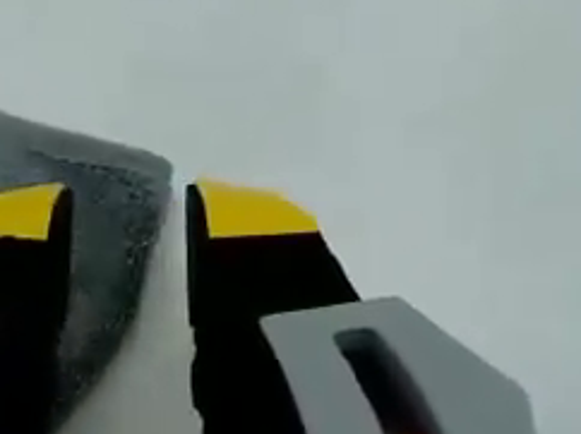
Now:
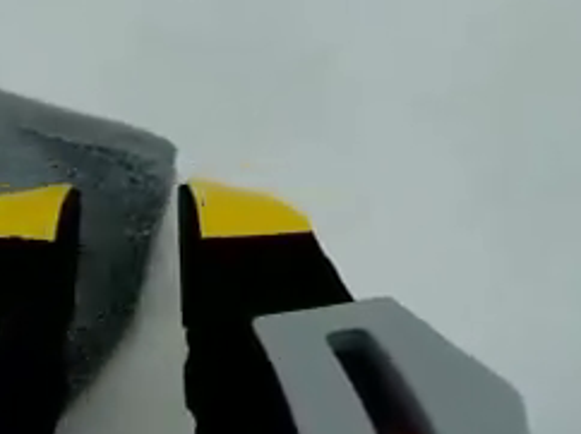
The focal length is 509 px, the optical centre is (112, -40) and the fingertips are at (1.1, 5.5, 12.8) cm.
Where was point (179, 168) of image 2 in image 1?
[175, 186]
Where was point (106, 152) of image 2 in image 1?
[108, 170]
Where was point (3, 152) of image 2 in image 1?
[12, 174]
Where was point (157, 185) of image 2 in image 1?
[154, 200]
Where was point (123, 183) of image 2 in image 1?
[123, 199]
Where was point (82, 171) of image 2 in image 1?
[85, 190]
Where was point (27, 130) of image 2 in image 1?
[34, 153]
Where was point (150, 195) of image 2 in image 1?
[147, 209]
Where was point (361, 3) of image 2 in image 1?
[348, 24]
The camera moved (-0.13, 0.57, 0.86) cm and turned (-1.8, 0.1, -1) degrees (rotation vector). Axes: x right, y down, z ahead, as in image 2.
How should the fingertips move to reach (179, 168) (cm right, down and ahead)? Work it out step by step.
Match in image 1: (175, 186)
Lens distortion: too large to triangulate
Estimated depth ≈ 14.9 cm
Right of the camera ≈ 2.1 cm
Down from the camera ≈ 6.6 cm
Offset = (right, down, depth) - fingertips = (2.1, 6.6, 14.9) - (1.1, 5.5, 12.8) = (1.0, 1.1, 2.1) cm
Would closing now pinch that exact spot? no
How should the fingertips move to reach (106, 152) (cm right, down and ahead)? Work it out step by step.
Match in image 1: (108, 170)
Lens distortion: too large to triangulate
Estimated depth ≈ 14.2 cm
Right of the camera ≈ -0.2 cm
Down from the camera ≈ 5.7 cm
Offset = (right, down, depth) - fingertips = (-0.2, 5.7, 14.2) - (1.1, 5.5, 12.8) = (-1.3, 0.2, 1.4) cm
Would closing now pinch that exact spot? maybe
